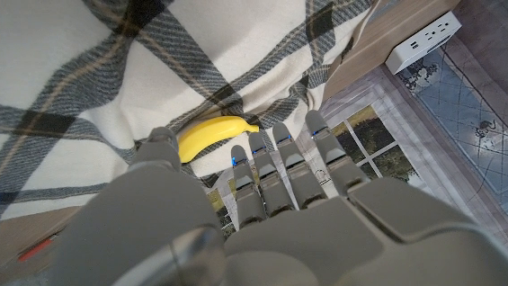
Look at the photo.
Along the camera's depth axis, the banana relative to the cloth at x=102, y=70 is farther.
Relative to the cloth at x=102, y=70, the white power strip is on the right in the image.
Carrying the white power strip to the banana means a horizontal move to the left in the frame.
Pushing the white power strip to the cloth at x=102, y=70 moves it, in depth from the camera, closer
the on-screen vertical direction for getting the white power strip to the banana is down
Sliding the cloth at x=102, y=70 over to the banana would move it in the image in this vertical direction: down.
